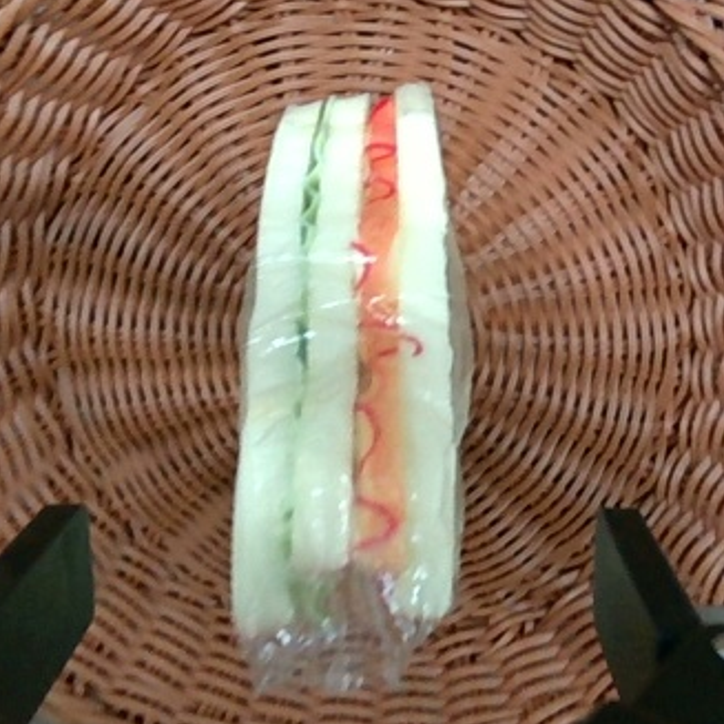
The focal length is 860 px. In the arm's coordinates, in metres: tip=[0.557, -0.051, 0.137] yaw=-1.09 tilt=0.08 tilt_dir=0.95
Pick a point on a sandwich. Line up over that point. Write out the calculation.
Sandwich: at (350, 366)
Spot straight below the gripper: (358, 487)
Error right in the image ≈ -0.002 m
Error up in the image ≈ 0.024 m
Image right, in the arm's axes = (cos(yaw), sin(yaw)) = (cos(-1.09), sin(-1.09)) = (0.462, -0.887)
Image up, in the arm's axes = (-sin(yaw), cos(yaw)) = (0.887, 0.462)
Move = error right × image right + error up × image up = -0.002 × (0.462, -0.887) + 0.024 × (0.887, 0.462) = (0.020, 0.013) m
Goal = tip + move = (0.557, -0.051) + (0.020, 0.013) = (0.577, -0.038) m
Length of the move = √(0.020² + 0.013²) = 0.024 m
Already lined up (within 0.02 m)? 0.024 ≥ 0.02, so no
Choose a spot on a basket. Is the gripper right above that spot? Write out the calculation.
Basket: at (654, 260)
Spot straight below the gripper: (358, 487)
Error right in the image ≈ 0.086 m
Error up in the image ≈ 0.036 m
Image right, in the arm's axes = (cos(yaw), sin(yaw)) = (cos(-1.09), sin(-1.09)) = (0.462, -0.887)
Image up, in the arm's axes = (-sin(yaw), cos(yaw)) = (0.887, 0.462)
Move = error right × image right + error up × image up = 0.086 × (0.462, -0.887) + 0.036 × (0.887, 0.462) = (0.072, -0.060) m
Goal = tip + move = (0.557, -0.051) + (0.072, -0.060) = (0.629, -0.111) m
Length of the move = √(0.072² + (-0.060)²) = 0.094 m
Lined up (within 0.02 m)? 0.094 ≥ 0.02, so no
